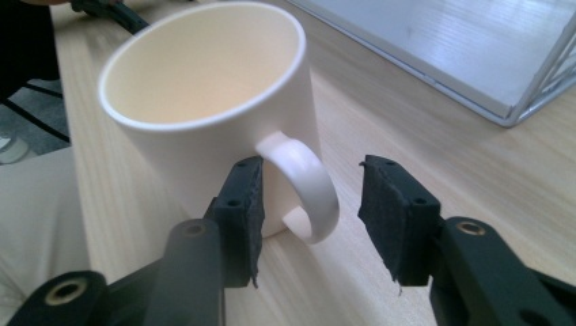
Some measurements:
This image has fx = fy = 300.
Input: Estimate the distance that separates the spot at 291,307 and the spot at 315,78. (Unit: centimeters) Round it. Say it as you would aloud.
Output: Seventeen centimetres
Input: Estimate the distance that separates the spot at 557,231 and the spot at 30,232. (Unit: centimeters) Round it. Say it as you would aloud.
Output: Forty centimetres
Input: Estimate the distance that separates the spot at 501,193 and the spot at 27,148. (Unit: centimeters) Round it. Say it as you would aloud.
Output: One hundred forty-two centimetres
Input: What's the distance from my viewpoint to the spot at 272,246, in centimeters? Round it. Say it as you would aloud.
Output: Sixteen centimetres
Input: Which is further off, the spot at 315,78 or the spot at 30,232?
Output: The spot at 30,232
